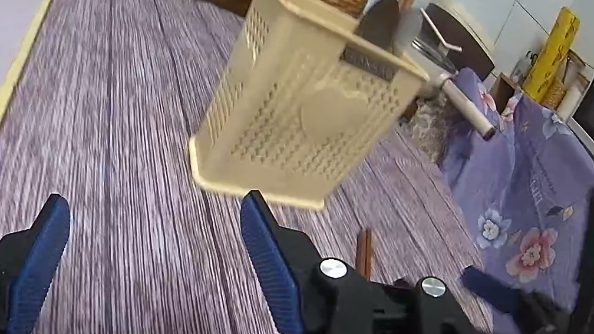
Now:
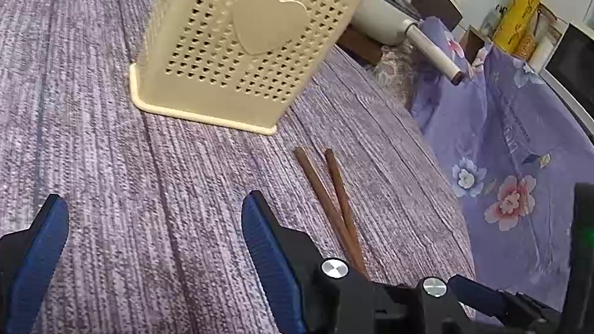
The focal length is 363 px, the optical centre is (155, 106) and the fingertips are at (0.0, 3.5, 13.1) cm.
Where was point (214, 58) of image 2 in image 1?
[277, 143]
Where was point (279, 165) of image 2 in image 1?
[325, 240]
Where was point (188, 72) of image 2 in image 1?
[251, 155]
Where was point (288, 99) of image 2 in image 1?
[339, 177]
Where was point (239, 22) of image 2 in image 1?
[305, 113]
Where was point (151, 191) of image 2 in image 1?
[213, 275]
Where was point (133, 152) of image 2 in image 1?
[196, 235]
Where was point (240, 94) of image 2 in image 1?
[296, 174]
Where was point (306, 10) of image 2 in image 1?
[368, 101]
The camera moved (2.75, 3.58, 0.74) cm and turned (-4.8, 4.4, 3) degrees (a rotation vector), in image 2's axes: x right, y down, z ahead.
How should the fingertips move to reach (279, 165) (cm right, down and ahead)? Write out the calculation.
In image 1: (325, 240)
Lens distortion: too large to triangulate
Estimated depth ≈ 27.1 cm
Right of the camera ≈ 9.8 cm
Down from the camera ≈ 4.7 cm
From the fingertips = (right, down, depth) - fingertips = (9.8, 4.7, 27.1) - (0.0, 3.5, 13.1) = (9.8, 1.2, 14.0) cm
If I closed now, would that point be between the fingertips? no
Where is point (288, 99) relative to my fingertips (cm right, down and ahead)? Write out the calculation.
In image 1: (339, 177)
Lens distortion: too large to triangulate
Estimated depth ≈ 27.9 cm
Right of the camera ≈ 10.7 cm
Down from the camera ≈ -0.6 cm
From the fingertips = (right, down, depth) - fingertips = (10.7, -0.6, 27.9) - (0.0, 3.5, 13.1) = (10.7, -4.1, 14.8) cm
If I closed now, would that point be between the fingertips? no
